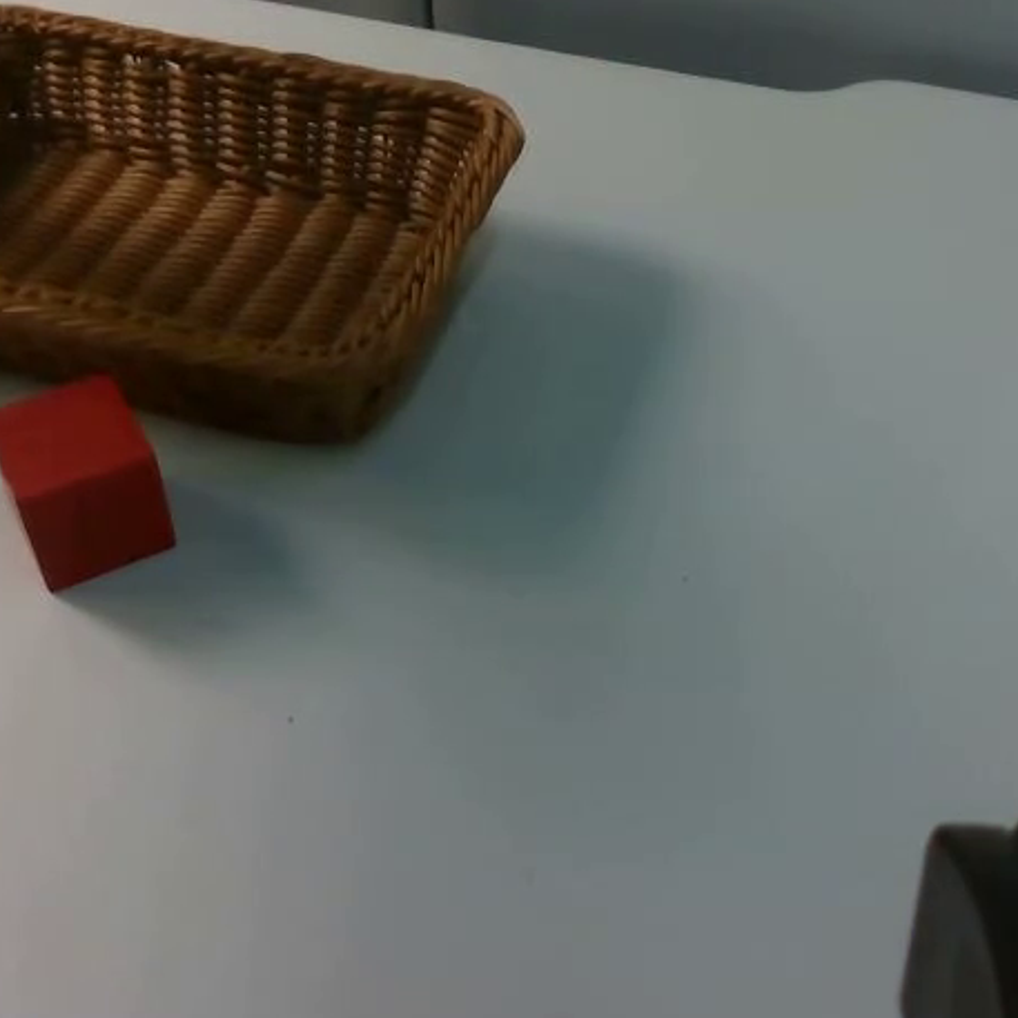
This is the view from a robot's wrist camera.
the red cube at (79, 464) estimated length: 6.8 centimeters
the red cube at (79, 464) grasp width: 4.8 centimeters
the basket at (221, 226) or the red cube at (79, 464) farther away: the basket
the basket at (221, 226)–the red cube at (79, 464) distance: 21.4 centimeters
